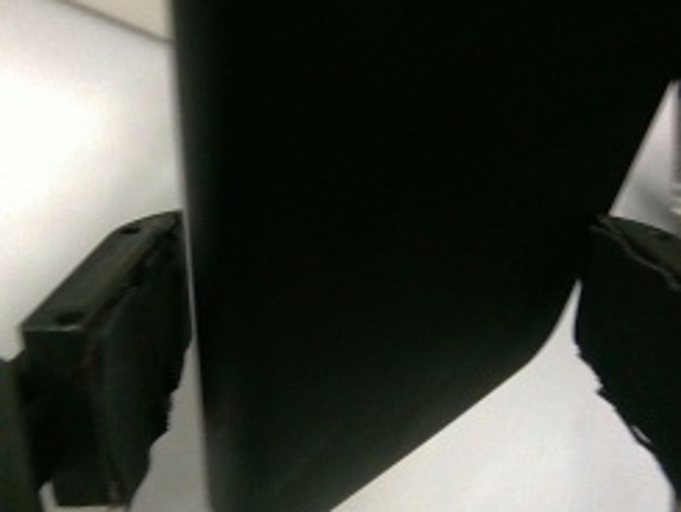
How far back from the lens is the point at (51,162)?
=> 23.6 cm
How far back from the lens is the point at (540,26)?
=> 7.7 cm
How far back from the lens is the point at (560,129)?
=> 9.1 cm
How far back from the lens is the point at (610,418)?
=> 22.6 cm
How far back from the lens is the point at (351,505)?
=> 19.0 cm
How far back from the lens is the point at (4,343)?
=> 19.3 cm
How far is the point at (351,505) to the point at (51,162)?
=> 17.1 cm
